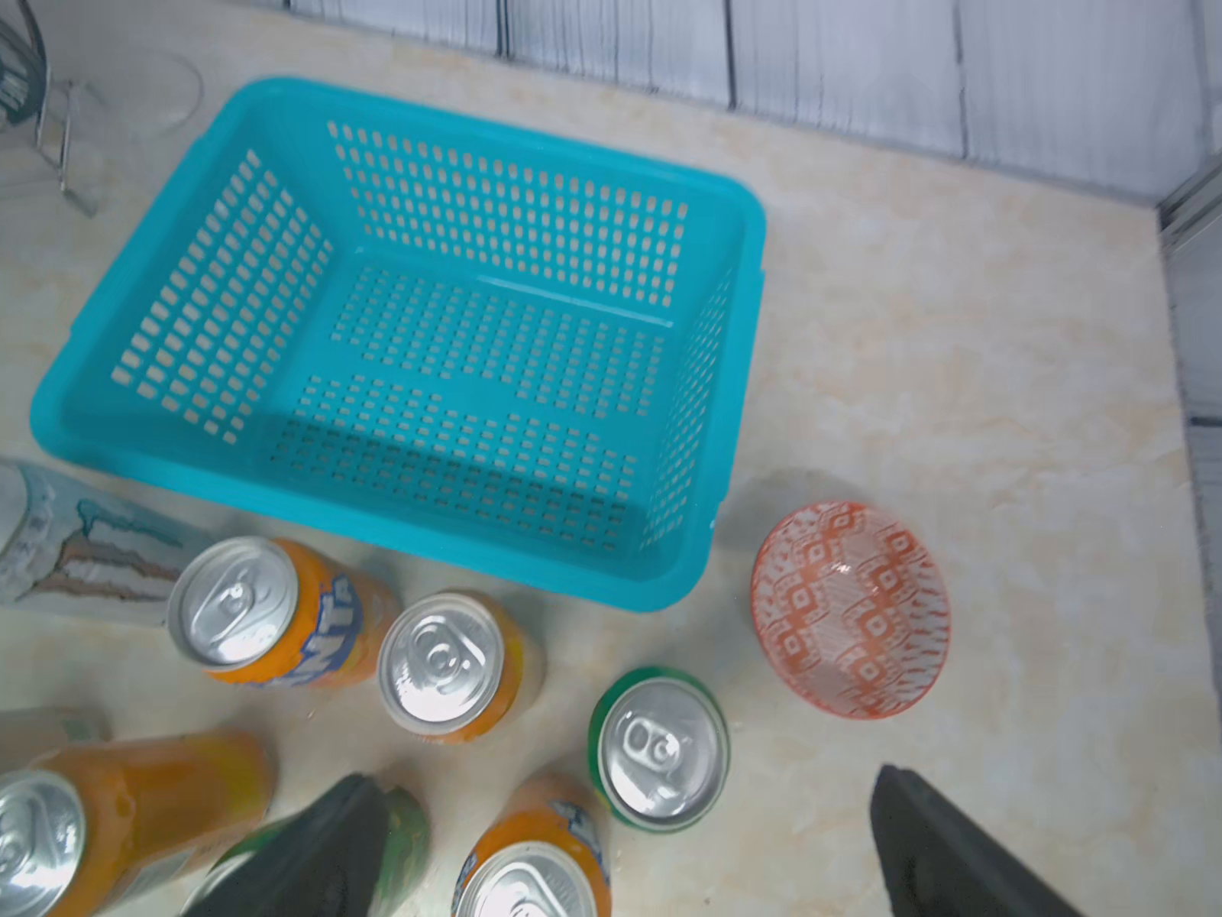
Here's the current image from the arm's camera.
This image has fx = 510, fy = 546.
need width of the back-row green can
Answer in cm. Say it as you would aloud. six centimetres
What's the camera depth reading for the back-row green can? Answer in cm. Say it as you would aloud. twenty-two centimetres
